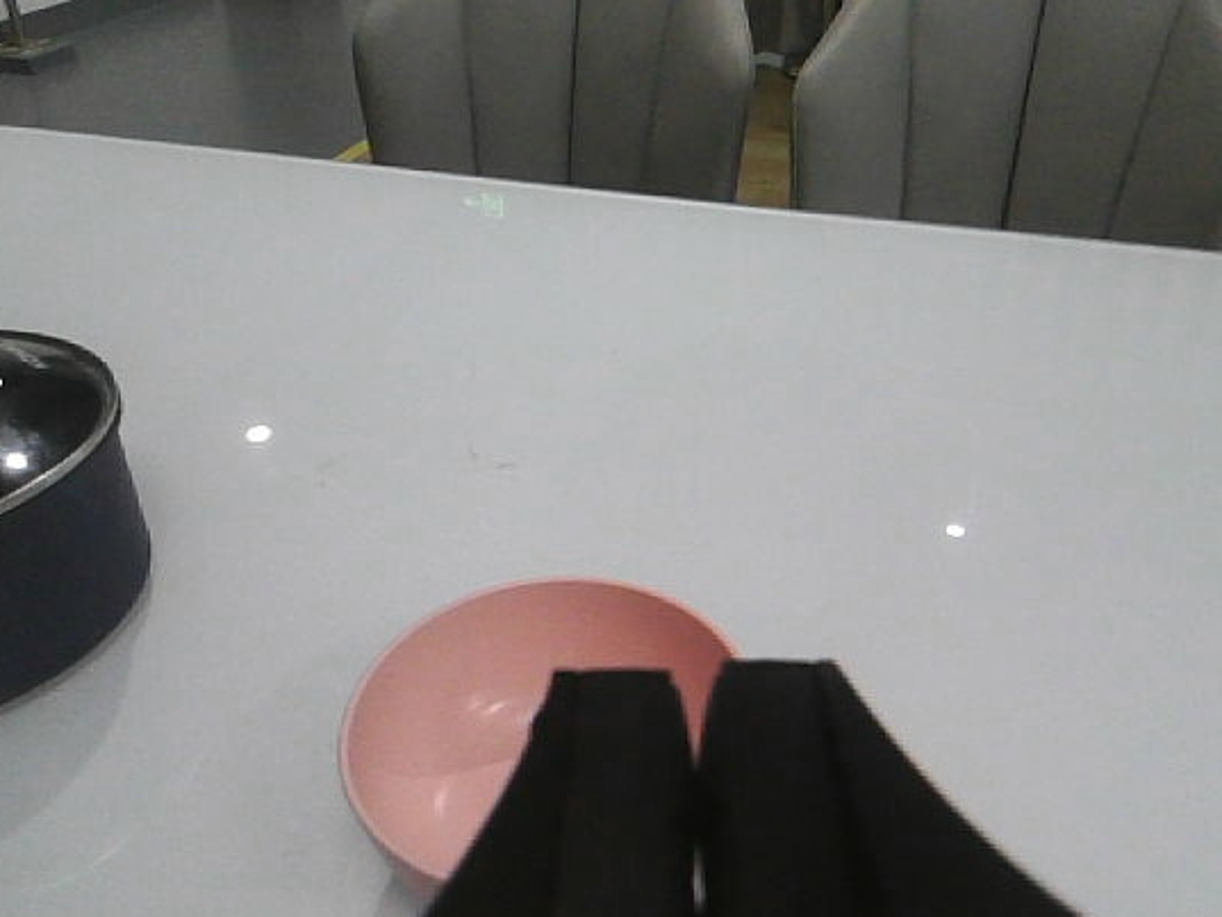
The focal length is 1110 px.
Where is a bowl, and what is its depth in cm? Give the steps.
Location: (435, 727)
Endpoints: (348, 799), (687, 608)
Apparent span = √((687 − 348)² + (799 − 608)²) = 389 px
True span ≈ 13.2 cm
Depth = focal length × true span ÷ apparent span = 1110 × 13.2 ÷ 389 = 37.7 cm
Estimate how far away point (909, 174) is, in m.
1.183
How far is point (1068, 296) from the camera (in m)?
0.749
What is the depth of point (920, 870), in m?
0.079
